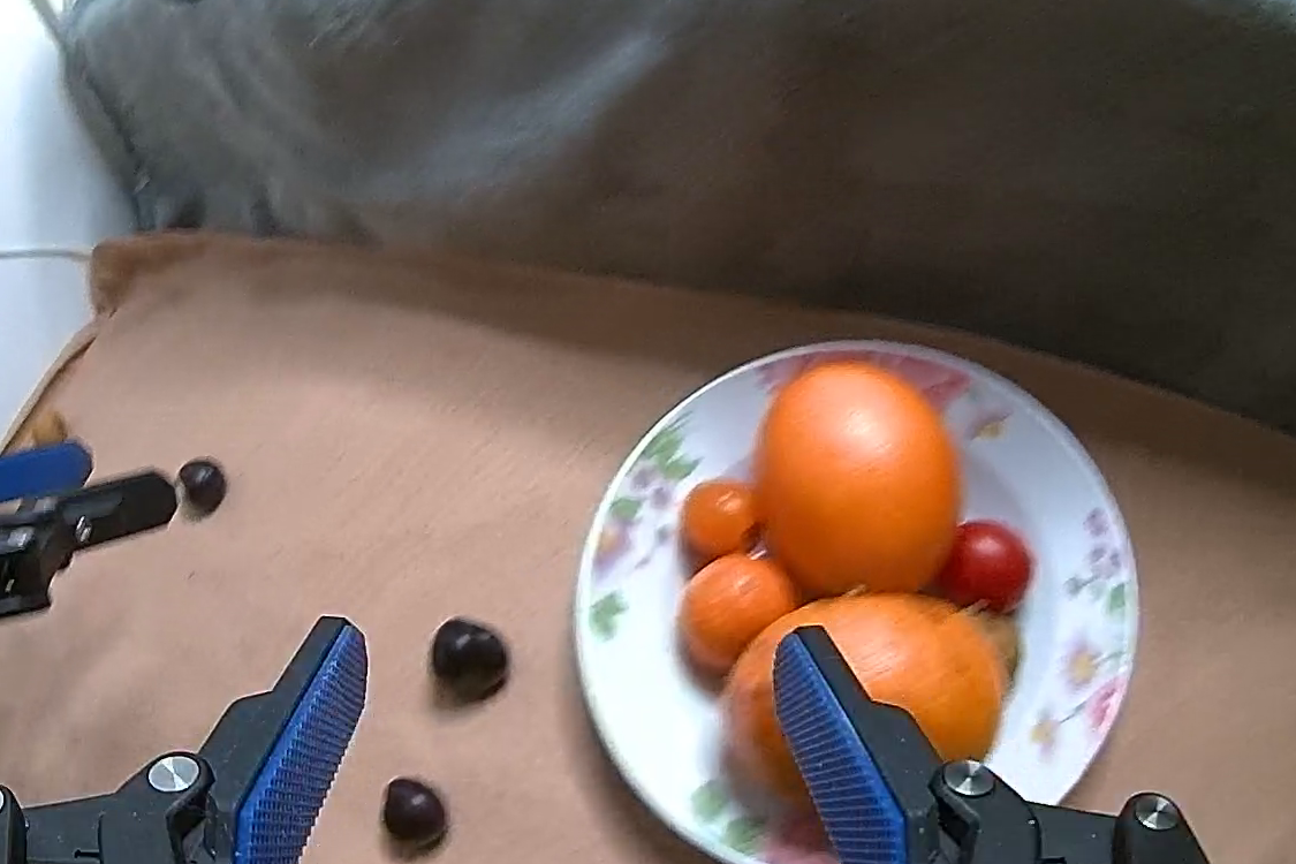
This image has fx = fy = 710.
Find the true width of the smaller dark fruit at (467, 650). Approximately 2.7 cm.
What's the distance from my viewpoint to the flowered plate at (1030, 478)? Approximately 20.3 cm.
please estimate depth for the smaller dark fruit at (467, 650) Approximately 22.4 cm.
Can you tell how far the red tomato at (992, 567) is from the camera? Approximately 18.5 cm.
